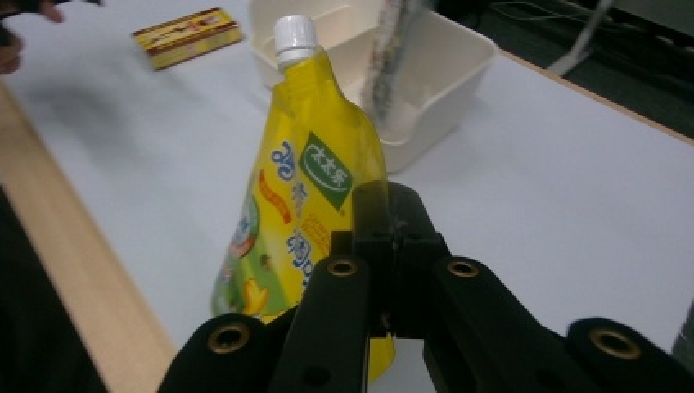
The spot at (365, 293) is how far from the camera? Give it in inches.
2.6 in
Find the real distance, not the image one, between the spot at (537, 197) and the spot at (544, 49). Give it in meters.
1.657 m
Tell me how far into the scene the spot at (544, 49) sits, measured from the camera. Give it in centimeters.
164.9 cm
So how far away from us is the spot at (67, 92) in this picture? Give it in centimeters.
40.6 cm
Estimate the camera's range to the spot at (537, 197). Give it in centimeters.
33.4 cm
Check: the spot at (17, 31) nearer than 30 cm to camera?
no
